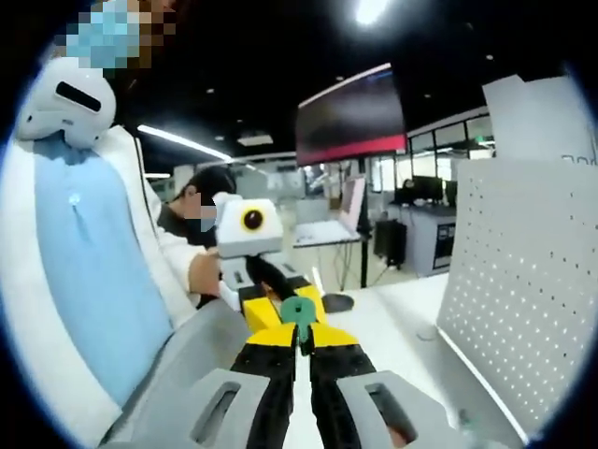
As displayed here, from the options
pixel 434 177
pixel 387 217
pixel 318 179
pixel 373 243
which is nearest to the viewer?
pixel 434 177

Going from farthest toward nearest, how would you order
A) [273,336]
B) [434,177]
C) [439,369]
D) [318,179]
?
1. [318,179]
2. [434,177]
3. [439,369]
4. [273,336]

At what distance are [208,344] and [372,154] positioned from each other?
698mm

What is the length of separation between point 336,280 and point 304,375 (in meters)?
2.090

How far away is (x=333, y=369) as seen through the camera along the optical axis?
0.203ft

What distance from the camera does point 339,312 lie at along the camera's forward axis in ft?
1.574

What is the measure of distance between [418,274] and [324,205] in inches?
107.88

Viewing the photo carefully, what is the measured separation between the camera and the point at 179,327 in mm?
211

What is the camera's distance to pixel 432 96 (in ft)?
7.193

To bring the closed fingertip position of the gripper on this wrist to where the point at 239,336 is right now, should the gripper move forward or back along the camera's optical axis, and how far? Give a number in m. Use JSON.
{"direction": "forward", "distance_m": 0.169}

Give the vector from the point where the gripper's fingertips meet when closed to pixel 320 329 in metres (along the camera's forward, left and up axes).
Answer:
(-0.031, 0.002, 0.003)

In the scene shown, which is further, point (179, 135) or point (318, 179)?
point (318, 179)

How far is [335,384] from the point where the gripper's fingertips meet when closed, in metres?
0.075

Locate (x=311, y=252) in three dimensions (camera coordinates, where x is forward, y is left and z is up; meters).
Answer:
(3.170, -0.146, -0.326)

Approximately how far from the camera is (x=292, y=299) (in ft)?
0.434

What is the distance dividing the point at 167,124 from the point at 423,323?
4286 mm

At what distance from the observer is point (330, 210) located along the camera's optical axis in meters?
4.447

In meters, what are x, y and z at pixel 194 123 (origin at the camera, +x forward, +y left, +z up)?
(2.967, 2.060, 2.080)

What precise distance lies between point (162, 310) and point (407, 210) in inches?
104.48

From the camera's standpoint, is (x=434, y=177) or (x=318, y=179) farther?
(x=318, y=179)

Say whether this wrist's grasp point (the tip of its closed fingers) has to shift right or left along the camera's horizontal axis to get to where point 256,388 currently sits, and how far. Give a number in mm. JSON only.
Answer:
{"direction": "left", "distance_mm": 26}

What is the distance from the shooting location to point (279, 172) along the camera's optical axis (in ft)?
15.296

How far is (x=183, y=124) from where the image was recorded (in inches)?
114.27

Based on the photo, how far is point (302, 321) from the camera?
0.393ft

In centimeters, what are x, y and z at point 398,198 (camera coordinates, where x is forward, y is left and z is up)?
(264.8, -141.0, 48.4)

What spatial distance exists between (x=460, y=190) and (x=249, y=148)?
5143mm

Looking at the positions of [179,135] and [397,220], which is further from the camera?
[179,135]
